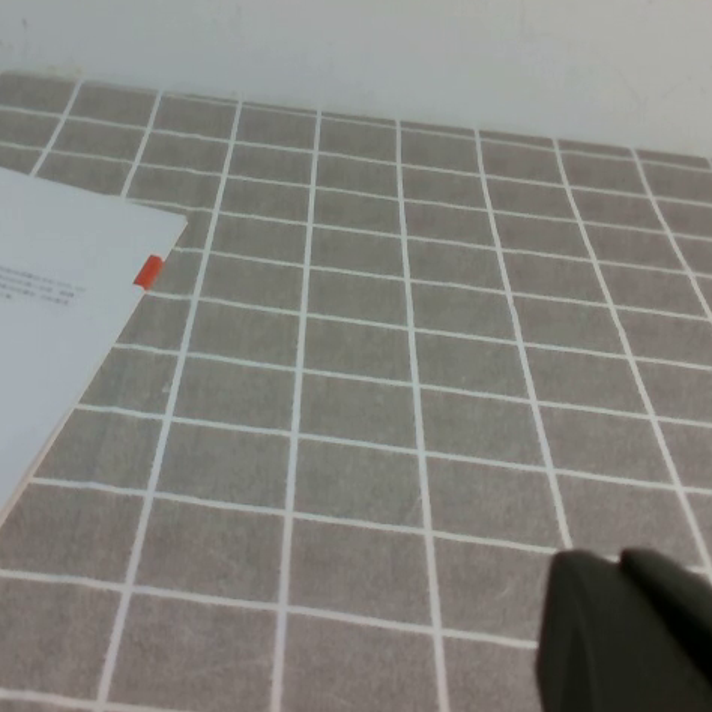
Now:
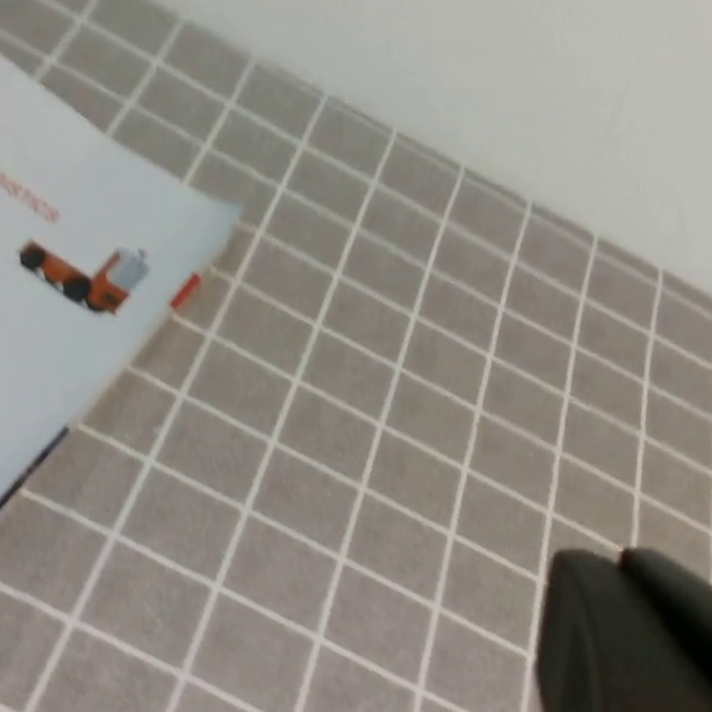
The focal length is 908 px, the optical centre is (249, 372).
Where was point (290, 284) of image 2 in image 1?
[263, 242]
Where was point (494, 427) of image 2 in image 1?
[534, 303]
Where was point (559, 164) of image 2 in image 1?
[487, 76]
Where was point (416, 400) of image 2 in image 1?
[438, 300]
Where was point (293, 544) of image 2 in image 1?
[360, 453]
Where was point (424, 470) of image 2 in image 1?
[476, 356]
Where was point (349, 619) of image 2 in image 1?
[455, 506]
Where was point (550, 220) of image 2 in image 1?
[503, 138]
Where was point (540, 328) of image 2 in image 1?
[538, 216]
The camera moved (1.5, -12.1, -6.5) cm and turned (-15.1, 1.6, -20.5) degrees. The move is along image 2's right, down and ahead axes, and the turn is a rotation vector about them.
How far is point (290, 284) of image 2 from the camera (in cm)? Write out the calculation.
Match in image 1: (263, 242)
Lens distortion: small
With the camera's turn undone = (263, 242) rotated by (15.1, -1.6, 20.5) degrees = (331, -2)
Parallax in y = -2 - 284 = -286 px
Pixels from centre = -2 - 372 = -374 px
Depth = (focal length × move down - pixels from centre × move ahead) / parallax = (908 × (-12.1) - (-374) × (-6.5)) / (-286) = (-10986.8 - 2431) / (-286) = -13417.8 / (-286) = 46.9 cm
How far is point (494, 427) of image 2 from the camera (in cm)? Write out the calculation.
Match in image 1: (534, 303)
Lens distortion: small
With the camera's turn undone = (534, 303) rotated by (15.1, -1.6, 20.5) degrees = (567, 165)
Parallax in y = 165 - 427 = -262 px
Pixels from centre = 165 - 372 = -207 px
Depth = (focal length × move down - pixels from centre × move ahead) / parallax = (908 × (-12.1) - (-207) × (-6.5)) / (-262) = (-10986.8 - 1345.5) / (-262) = -12332.3 / (-262) = 47.1 cm
